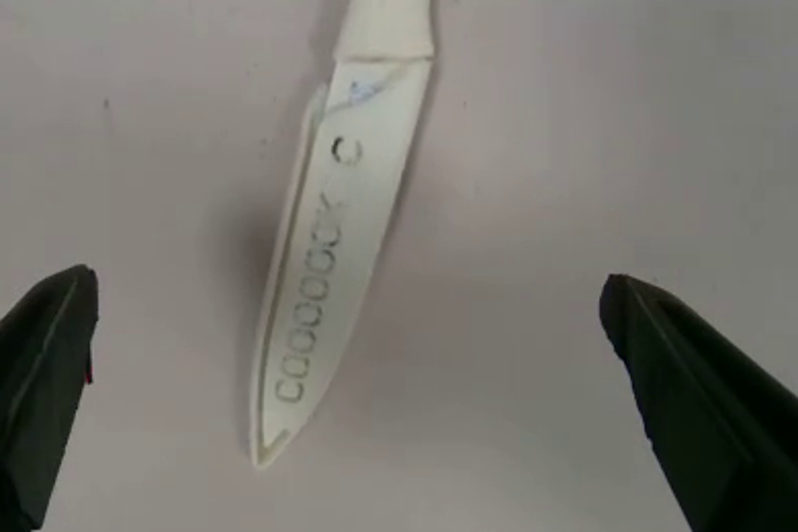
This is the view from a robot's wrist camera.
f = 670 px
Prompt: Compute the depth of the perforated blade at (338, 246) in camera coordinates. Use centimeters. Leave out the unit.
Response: 17

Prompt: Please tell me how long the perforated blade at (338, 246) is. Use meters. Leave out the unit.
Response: 0.10

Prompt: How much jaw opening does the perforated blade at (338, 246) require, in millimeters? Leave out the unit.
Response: 24

